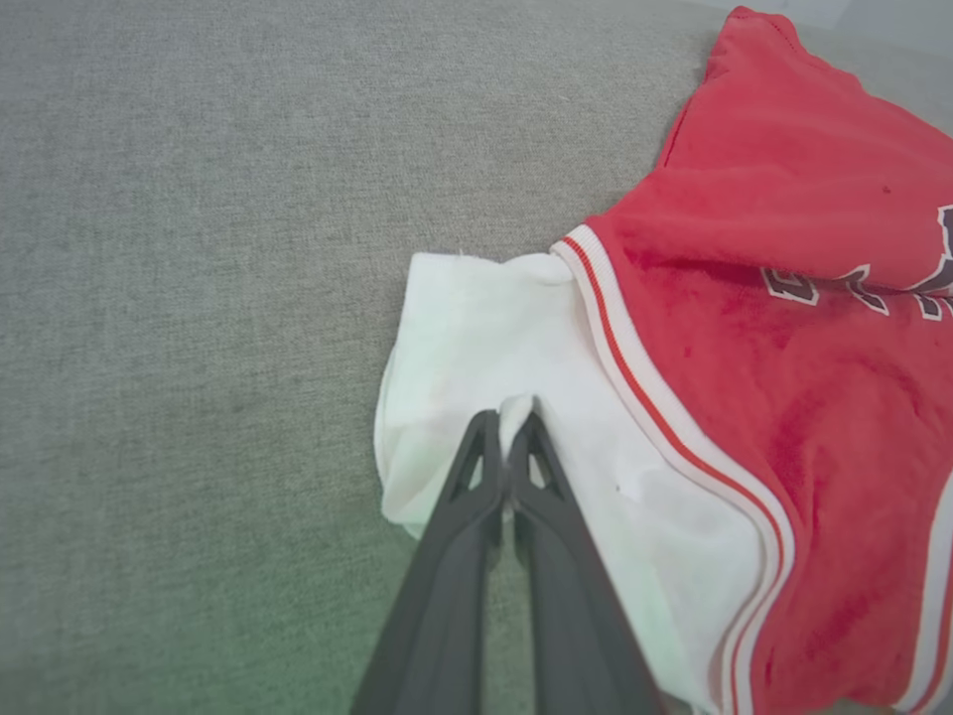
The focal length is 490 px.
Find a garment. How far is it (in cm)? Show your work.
Position in the image: (495, 346)
Opposite edges: (397, 341), (759, 566)
Size in pixels = √((759 − 397)² + (566 − 341)²) = 426 px
Actual size ≈ 11.6 cm
Distance = focal length × actual size / size in pixels = 490 × 11.6 / 426 = 13.3 cm
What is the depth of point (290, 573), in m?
0.118
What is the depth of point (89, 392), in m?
0.125
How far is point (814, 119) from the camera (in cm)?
23.4
